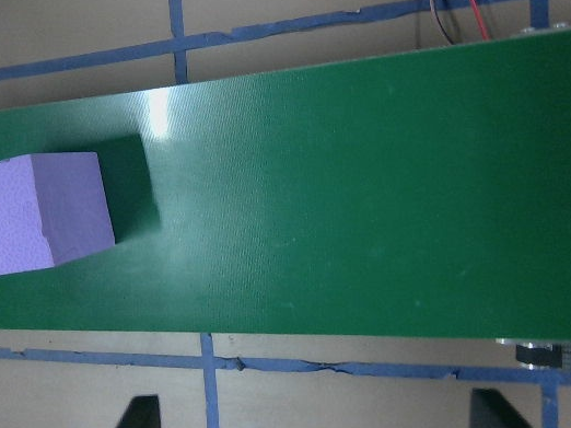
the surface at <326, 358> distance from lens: 36.3 cm
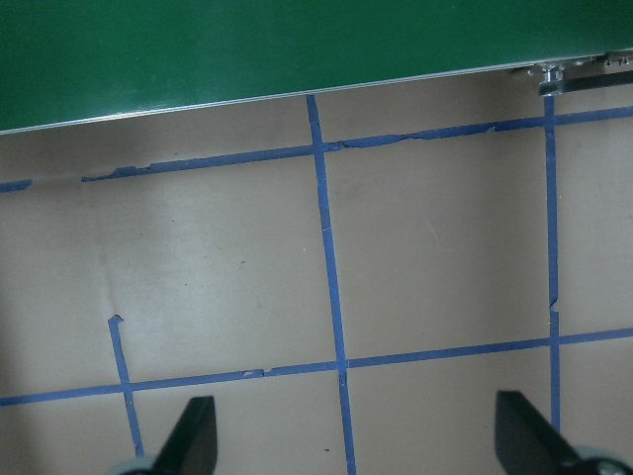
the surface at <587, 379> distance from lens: 52.0 cm
